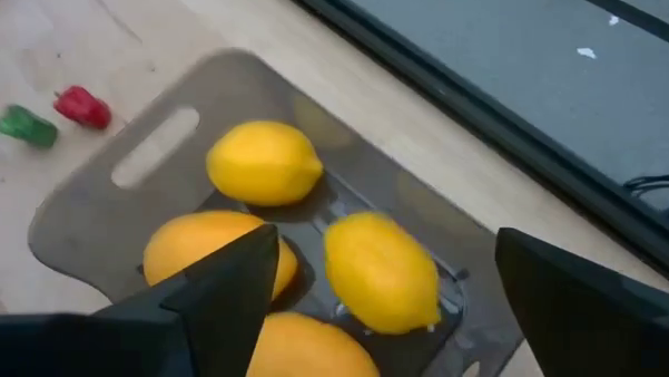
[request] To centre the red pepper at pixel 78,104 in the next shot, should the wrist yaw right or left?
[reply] left
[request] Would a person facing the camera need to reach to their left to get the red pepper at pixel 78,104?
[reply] no
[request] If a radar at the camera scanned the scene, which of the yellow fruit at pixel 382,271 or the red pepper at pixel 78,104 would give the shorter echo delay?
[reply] the yellow fruit
